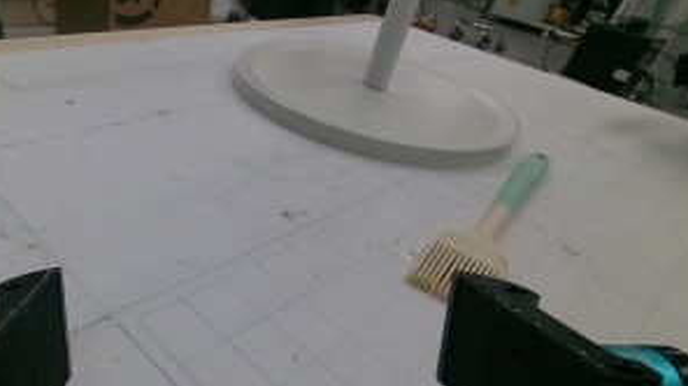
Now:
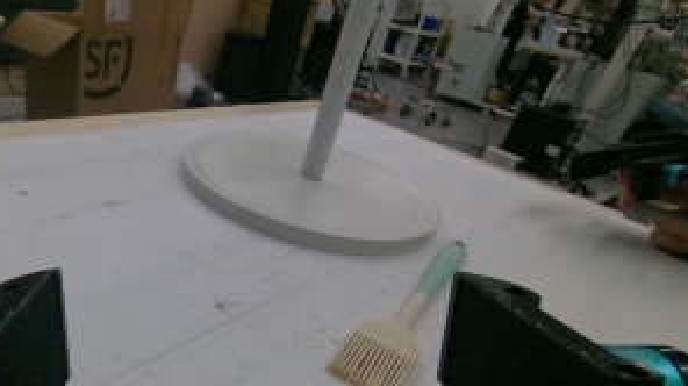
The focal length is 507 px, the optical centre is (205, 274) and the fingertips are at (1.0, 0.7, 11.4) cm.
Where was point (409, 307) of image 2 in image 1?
[491, 219]
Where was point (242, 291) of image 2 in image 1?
[309, 201]
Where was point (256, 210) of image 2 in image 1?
[320, 119]
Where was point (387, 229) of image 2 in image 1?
[460, 140]
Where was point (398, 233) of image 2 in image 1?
[474, 144]
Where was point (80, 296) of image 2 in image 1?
[137, 203]
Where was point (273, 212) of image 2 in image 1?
[337, 122]
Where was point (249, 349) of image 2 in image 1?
[322, 259]
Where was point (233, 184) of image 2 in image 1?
[293, 94]
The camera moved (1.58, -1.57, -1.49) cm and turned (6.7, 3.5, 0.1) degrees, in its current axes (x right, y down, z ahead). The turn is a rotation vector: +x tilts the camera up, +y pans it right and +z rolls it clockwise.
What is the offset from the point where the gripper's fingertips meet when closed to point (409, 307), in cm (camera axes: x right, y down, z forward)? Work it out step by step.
Same point in image 1: (491, 219)
Lens distortion: small
Corrected for the turn = (491, 219) rotated by (-6.7, -3.5, -0.1) degrees = (450, 279)
Shift in x = 450 - 409 = 41 px
Pixels from centre = 450 - 205 = 245 px
Depth = (focal length × move right - pixels from centre × move ahead) / shift = (507 × 1.58 - 245 × (-1.49)) / 41 = (801.06 - (-365.05)) / 41 = 1166.11 / 41 = 28.4 cm
Right of the camera = (x - centre x) × depth / focal length = (409 - 205) × 28.4 / 507 = 11.4 cm
Down from the camera = (y - centre y) × depth / focal length = (307 - 274) × 28.4 / 507 = 1.8 cm
Offset = (right, down, depth) - fingertips = (11.4, 1.8, 28.4) - (1.0, 0.7, 11.4) = (10.4, 1.1, 17.0) cm
Is that point where the fingertips would close? no
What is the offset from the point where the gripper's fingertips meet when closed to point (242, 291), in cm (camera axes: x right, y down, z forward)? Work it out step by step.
Same point in image 1: (309, 201)
Lens distortion: small
Corrected for the turn = (309, 201) rotated by (-6.7, -3.5, -0.1) degrees = (276, 261)
Shift in x = 276 - 242 = 34 px
Pixels from centre = 276 - 205 = 71 px
Depth = (focal length × move right - pixels from centre × move ahead) / shift = (507 × 1.58 - 71 × (-1.49)) / 34 = (801.06 - (-105.79)) / 34 = 906.85 / 34 = 26.7 cm
Right of the camera = (x - centre x) × depth / focal length = (242 - 205) × 26.7 / 507 = 1.9 cm
Down from the camera = (y - centre y) × depth / focal length = (291 - 274) × 26.7 / 507 = 0.9 cm
Offset = (right, down, depth) - fingertips = (1.9, 0.9, 26.7) - (1.0, 0.7, 11.4) = (0.9, 0.2, 15.3) cm
Is that point where the fingertips would close? no
